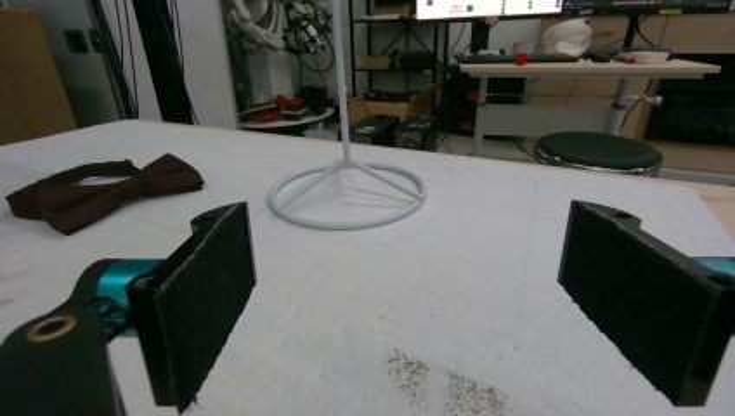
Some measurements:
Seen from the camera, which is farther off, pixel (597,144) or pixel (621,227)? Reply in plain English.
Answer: Pixel (597,144) is farther.
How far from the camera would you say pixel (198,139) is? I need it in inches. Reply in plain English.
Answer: 20.3 in.
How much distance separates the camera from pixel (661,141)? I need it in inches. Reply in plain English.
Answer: Somewhere near 81.5 in.
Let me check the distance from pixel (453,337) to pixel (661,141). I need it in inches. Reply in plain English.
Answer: Looks like 98.6 in.
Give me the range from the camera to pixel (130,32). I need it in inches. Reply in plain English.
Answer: 54.1 in from the camera.
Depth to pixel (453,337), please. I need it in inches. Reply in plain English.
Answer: Depth: 7.0 in.
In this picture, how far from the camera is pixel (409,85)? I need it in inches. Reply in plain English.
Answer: Approximately 122.0 in.
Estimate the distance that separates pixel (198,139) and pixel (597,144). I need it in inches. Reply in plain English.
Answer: approx 42.0 in
